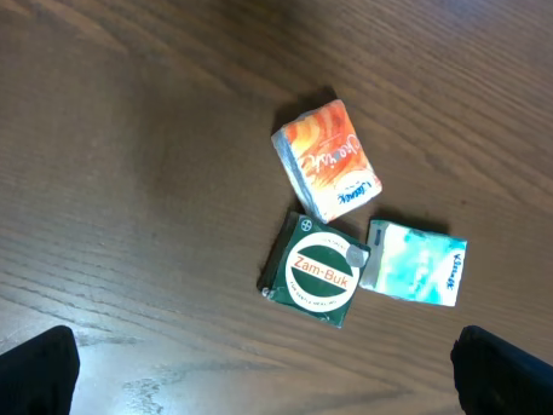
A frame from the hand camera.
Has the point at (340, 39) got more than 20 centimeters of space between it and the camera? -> Yep.
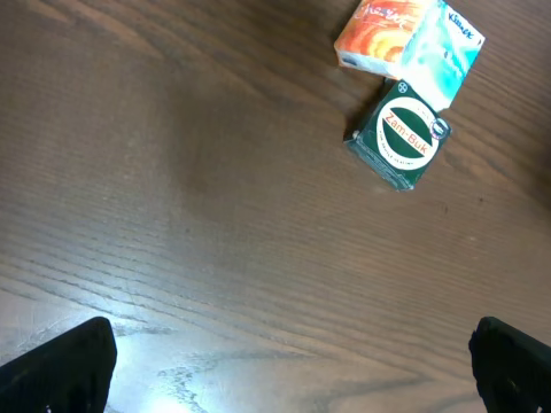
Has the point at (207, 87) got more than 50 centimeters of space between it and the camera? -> Nope.
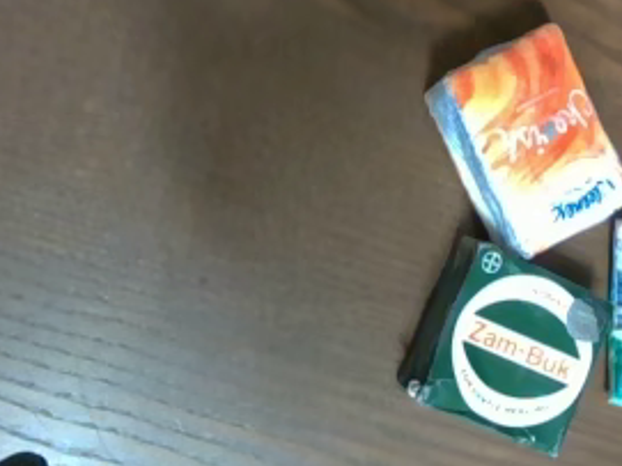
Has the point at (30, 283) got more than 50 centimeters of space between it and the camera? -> Nope.
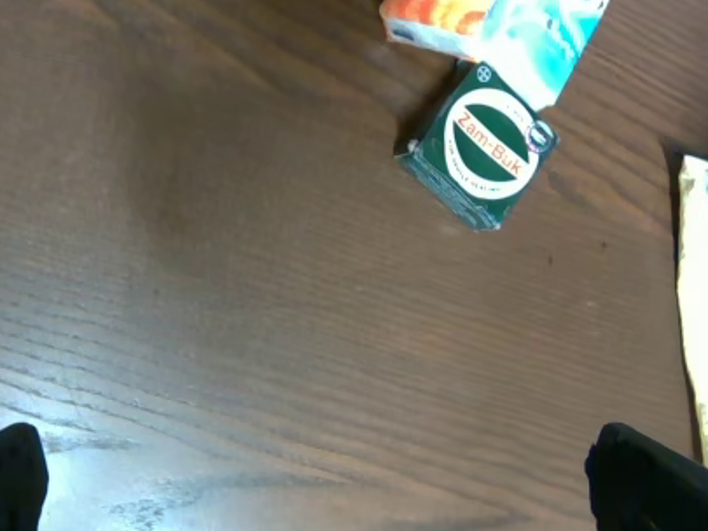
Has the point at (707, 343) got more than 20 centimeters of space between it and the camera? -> Yep.
